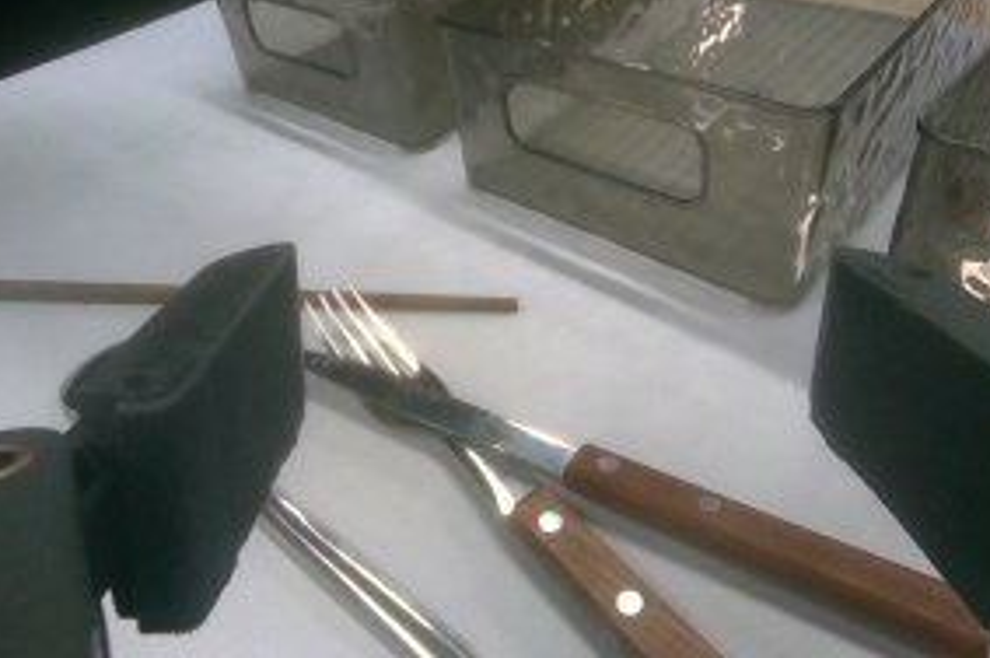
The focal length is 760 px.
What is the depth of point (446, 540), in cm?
20.3
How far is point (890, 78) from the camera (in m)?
0.236
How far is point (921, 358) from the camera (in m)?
0.081
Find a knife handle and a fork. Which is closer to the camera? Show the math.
Knife handle: at (893, 596), depth ≈ 16.5 cm
Fork: at (351, 334), depth ≈ 27.0 cm
Compare the depths: 16.5 < 27.0
Closer: knife handle
